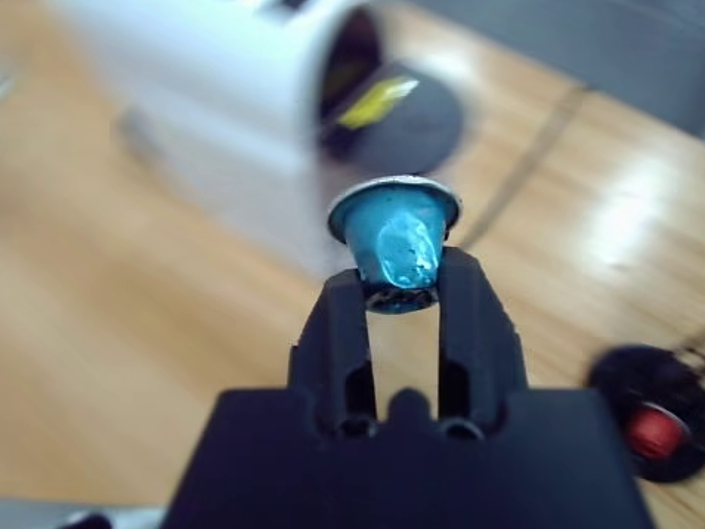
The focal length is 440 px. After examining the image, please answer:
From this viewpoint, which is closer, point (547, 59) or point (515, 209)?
point (515, 209)

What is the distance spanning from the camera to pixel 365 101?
265mm

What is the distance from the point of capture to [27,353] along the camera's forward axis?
361 millimetres

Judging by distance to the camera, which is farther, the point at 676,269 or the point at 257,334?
the point at 676,269

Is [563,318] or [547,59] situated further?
[547,59]

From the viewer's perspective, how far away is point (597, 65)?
5.915ft

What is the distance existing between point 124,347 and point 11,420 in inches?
3.40

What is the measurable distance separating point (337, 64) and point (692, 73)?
227.5 centimetres

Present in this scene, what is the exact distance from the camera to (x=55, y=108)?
1.655ft

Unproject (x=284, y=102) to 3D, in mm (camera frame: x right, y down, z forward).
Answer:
(-34, -83, 237)

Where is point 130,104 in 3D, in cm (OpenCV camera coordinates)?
(-16.3, -11.8, 35.3)

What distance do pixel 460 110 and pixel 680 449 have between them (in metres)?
0.302

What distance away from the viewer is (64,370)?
354mm

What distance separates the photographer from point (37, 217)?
16.88 inches

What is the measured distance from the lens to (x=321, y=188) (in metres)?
0.274

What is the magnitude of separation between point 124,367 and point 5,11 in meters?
0.531

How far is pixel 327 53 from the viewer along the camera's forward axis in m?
0.249
